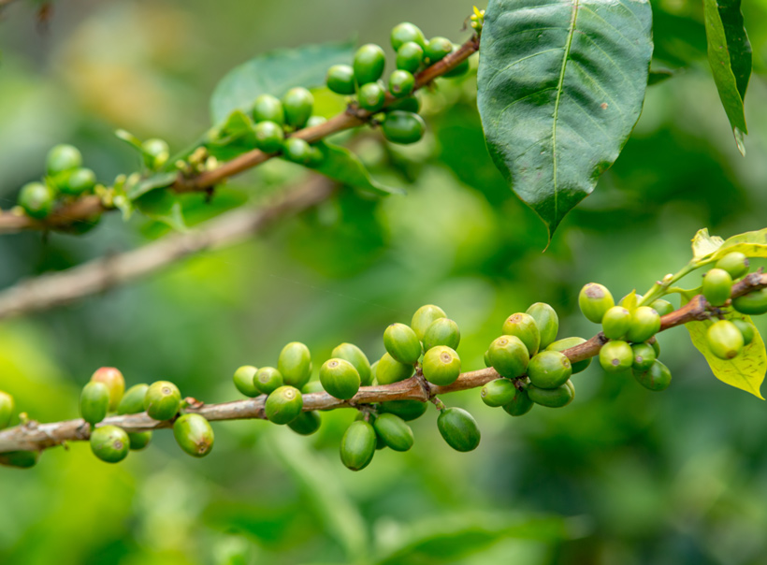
How wide should I open the fingers to get around the green coffee cherry at (358, 445)? Give it in inches. Answer: 0.4 inches.
Find the depth of the green coffee cherry at (358, 445). Give it in inches. Answer: 10.7 inches.
I want to know how far the light green leaf at (276, 75) is from the camera. Give it in inches. Answer: 14.8 inches.
Sanity check: how long is the green coffee cherry at (358, 445) really? Give it in inches. Answer: 0.5 inches.
